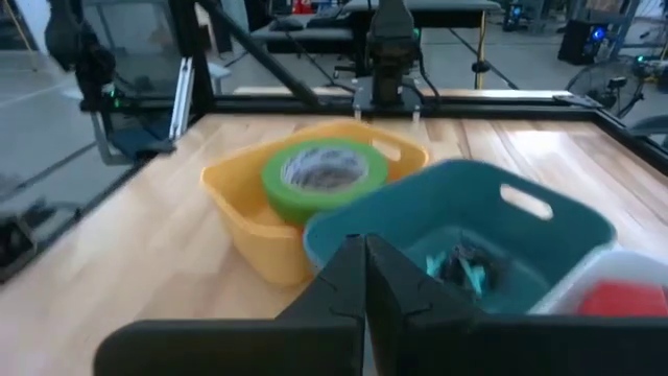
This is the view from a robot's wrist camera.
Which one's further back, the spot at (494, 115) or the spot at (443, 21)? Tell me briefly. The more distant is the spot at (443, 21).
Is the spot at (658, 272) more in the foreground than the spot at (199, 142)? yes
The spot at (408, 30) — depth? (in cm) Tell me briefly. 55.5 centimetres or so.
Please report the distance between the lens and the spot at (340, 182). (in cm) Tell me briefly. Approximately 33.7 centimetres.
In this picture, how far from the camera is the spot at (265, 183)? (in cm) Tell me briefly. About 30.4 centimetres from the camera.
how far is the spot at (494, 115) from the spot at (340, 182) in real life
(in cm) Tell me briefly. About 42.2 centimetres apart.
